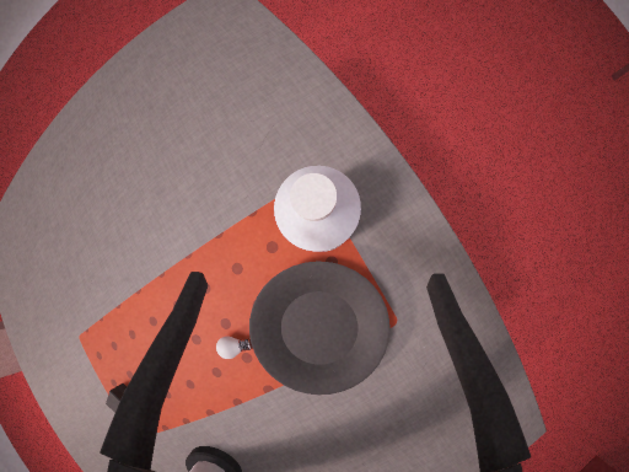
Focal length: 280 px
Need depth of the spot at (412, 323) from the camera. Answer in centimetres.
About 31.5 centimetres
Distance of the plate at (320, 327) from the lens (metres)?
About 0.318 metres
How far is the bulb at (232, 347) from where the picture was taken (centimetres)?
About 30.3 centimetres
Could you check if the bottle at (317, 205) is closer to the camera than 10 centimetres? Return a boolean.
False
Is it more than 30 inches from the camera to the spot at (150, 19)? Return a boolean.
True
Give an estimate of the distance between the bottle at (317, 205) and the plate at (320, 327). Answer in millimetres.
About 189 millimetres
